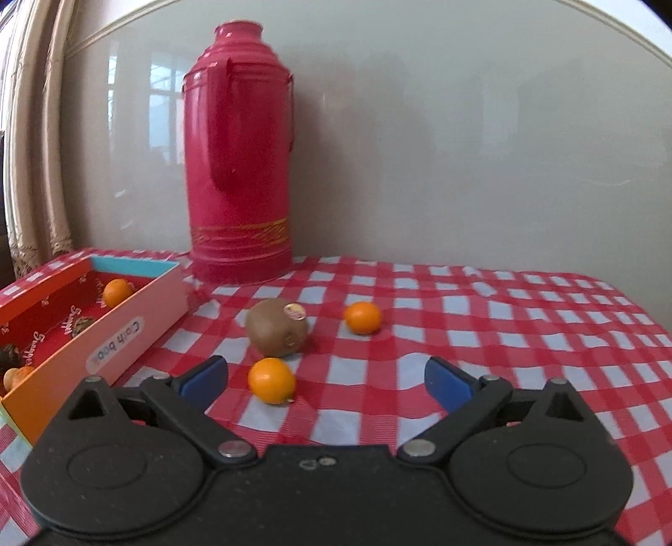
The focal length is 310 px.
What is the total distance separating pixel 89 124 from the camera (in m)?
0.51

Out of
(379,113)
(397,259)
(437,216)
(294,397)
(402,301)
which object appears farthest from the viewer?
(397,259)

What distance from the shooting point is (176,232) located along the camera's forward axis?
1.871 feet

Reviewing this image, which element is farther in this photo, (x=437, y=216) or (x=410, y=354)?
(x=437, y=216)

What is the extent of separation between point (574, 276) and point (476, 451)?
0.58m

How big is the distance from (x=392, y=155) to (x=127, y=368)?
1.492 ft

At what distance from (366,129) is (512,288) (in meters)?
0.33

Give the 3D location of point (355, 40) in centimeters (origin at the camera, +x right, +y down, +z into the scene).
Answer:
(4.3, -39.3, 38.8)

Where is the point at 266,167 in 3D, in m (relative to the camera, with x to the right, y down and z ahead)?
(-0.079, -0.150, 0.372)

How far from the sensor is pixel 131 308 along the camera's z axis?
240mm

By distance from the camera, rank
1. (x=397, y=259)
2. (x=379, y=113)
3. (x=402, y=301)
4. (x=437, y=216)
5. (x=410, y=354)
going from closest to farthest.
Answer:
(x=410, y=354) → (x=402, y=301) → (x=379, y=113) → (x=437, y=216) → (x=397, y=259)

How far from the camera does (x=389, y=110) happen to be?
0.43 metres

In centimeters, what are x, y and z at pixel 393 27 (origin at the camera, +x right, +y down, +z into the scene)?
(10.5, -41.5, 36.7)

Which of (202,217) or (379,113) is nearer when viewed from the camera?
(202,217)

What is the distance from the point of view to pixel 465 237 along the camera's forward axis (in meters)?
0.48

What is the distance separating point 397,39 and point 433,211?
0.30 metres

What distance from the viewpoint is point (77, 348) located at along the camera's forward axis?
0.574 feet

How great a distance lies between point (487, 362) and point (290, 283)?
263 millimetres

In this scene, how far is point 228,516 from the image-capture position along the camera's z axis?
0.129 ft

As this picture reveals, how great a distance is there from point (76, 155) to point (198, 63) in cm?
52.1

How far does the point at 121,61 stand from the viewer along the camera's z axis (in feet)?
1.46

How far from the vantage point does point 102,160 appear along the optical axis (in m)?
0.54

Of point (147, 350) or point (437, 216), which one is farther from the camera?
point (437, 216)
